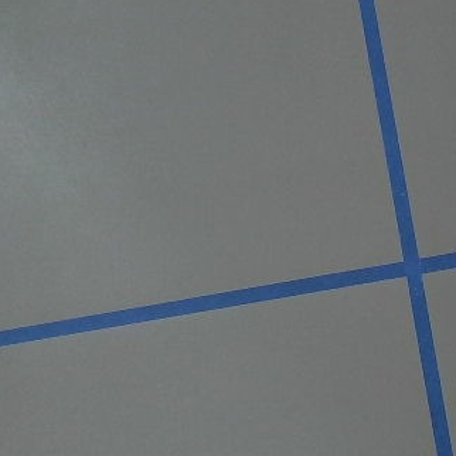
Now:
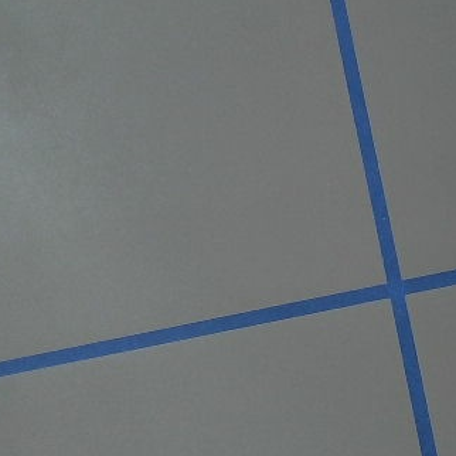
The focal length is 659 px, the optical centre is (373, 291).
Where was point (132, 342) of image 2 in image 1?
[139, 314]
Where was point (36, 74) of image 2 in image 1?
[44, 33]
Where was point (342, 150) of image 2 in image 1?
[360, 122]
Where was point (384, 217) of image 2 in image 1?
[403, 193]
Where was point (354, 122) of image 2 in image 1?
[374, 93]
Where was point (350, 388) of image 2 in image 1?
[363, 368]
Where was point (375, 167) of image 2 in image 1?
[395, 141]
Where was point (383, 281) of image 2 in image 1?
[399, 258]
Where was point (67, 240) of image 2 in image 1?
[73, 207]
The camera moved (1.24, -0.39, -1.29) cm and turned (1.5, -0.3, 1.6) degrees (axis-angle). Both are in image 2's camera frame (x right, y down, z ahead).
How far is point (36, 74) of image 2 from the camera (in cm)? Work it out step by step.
Match in image 1: (44, 33)
Lens distortion: small
Without the rotation = (44, 33) rotated by (-1.5, 0.3, -1.6) degrees = (45, 62)
Shift in y = 62 − 74 = -12 px
Pixels from centre = 62 − 291 = -229 px
Depth = (focal length × move down − pixels from centre × move ahead) ÷ shift = (659 × (-0.39) − (-229) × (-1.29)) ÷ (-12) = (-257.01 − 295.41) ÷ (-12) = -552.42 ÷ (-12) = 46.0 cm
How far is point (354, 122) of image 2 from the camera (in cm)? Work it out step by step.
Match in image 1: (374, 93)
Lens distortion: small
Without the rotation = (374, 93) rotated by (-1.5, 0.3, -1.6) degrees = (372, 112)
Shift in x = 372 − 354 = 18 px
Pixels from centre = 372 − 373 = -1 px
Depth = (focal length × move right − pixels from centre × move ahead) ÷ shift = (659 × 1.24 − (-1) × (-1.29)) ÷ 18 = (817.16 − 1.29) ÷ 18 = 815.87 ÷ 18 = 45.3 cm
